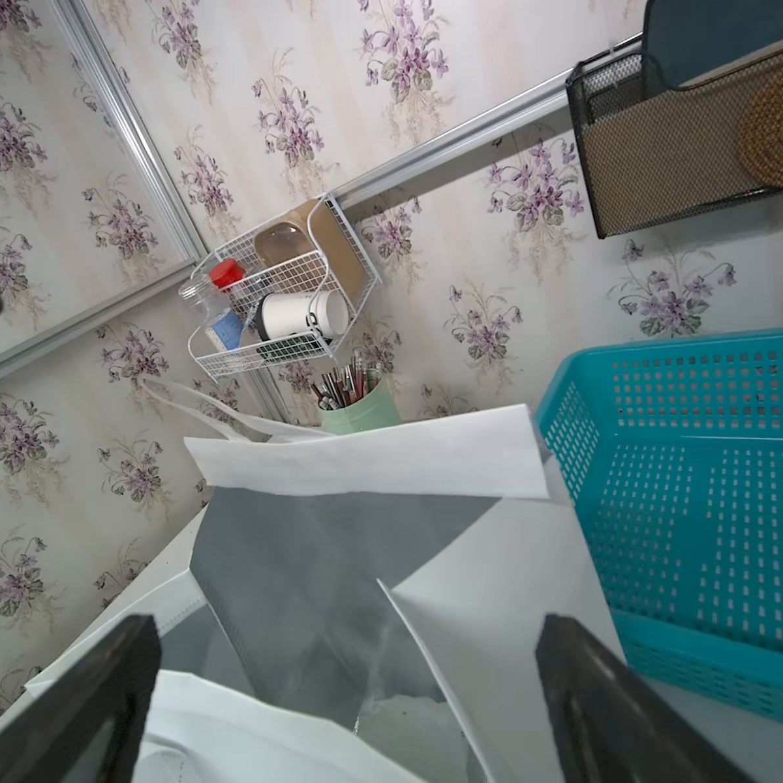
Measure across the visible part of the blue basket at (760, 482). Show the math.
Real size: about 32.8 cm
Edges: (738, 334), (773, 718)
Apparent size = sqrt((773 - 738)^2 + (718 - 334)^2) = 386 px
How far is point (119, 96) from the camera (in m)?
0.801
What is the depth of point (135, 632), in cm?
9.0
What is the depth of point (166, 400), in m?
0.874
